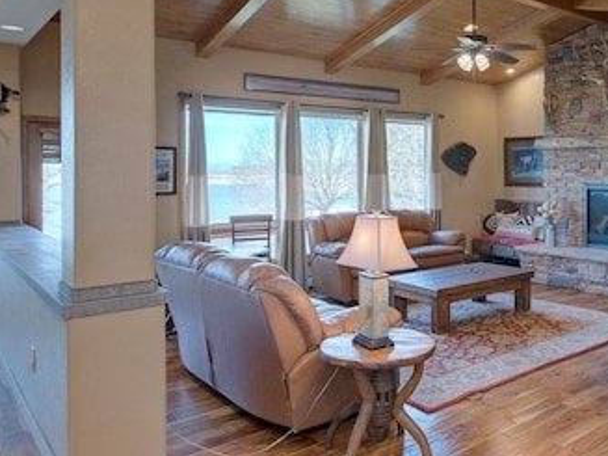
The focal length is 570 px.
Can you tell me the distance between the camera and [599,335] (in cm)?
472

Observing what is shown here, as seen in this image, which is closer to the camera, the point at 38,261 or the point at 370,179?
the point at 38,261

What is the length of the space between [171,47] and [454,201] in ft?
16.0

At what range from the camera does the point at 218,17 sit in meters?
6.41

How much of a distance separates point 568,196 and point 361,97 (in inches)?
129

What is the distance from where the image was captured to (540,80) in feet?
28.7

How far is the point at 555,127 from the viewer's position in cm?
764

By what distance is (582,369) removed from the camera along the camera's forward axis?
401cm

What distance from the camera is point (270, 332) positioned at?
3168mm

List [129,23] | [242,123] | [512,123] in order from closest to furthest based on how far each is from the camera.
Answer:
[129,23] → [242,123] → [512,123]

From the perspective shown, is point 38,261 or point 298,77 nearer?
point 38,261

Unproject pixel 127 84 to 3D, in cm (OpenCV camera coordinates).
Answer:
(-63, -53, 224)

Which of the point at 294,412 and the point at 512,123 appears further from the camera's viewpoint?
the point at 512,123

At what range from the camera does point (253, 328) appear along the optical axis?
3.27 metres

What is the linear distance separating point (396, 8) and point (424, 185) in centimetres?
323

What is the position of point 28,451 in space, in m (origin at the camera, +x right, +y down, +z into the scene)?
(-1.12, 0.93, 2.77)

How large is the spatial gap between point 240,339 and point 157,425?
1096 mm

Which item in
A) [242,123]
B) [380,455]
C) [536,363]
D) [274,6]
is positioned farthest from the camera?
[242,123]

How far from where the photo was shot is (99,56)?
219cm

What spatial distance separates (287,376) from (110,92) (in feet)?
5.65

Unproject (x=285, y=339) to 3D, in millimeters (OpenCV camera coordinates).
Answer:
(-76, 586, 3172)

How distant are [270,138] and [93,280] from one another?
5.63 m

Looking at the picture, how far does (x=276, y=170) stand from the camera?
7701 mm
